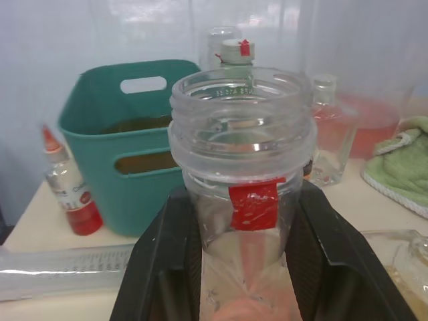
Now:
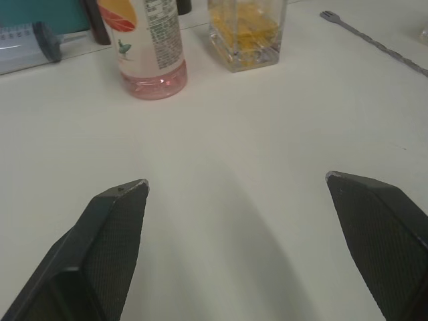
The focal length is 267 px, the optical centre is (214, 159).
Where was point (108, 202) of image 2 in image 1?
on the gripper
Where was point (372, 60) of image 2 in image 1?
out of view
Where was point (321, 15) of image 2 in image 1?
out of view
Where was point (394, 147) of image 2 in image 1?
out of view
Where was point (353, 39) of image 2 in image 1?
out of view
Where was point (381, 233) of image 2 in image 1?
on the gripper
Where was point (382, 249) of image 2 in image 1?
on the gripper
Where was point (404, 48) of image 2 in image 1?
out of view
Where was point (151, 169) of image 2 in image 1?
out of view
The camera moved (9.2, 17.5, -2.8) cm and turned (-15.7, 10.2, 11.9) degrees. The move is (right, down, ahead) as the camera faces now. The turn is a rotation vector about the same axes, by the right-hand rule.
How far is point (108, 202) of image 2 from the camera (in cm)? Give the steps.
Same point in image 1: it moves with the camera, so can't triangulate
Estimated depth ≈ 7.3 cm
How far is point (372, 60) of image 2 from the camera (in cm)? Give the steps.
Same point in image 1: out of view, so can't triangulate
Estimated depth ≈ 27.0 cm
